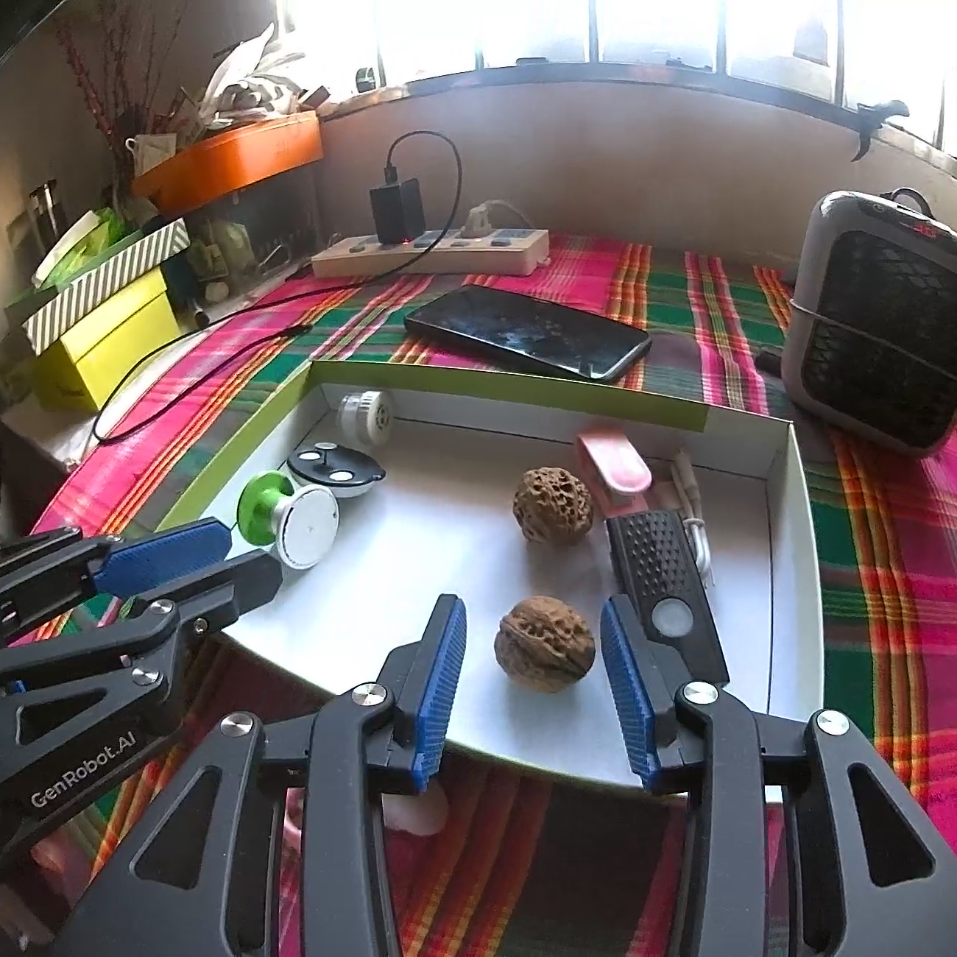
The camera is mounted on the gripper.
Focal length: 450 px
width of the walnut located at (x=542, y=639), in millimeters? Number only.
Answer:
28
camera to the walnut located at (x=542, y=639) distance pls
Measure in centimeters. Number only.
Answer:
12.6
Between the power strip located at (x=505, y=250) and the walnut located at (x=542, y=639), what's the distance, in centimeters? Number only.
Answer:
35.2
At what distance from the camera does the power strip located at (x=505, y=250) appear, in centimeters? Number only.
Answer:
36.3
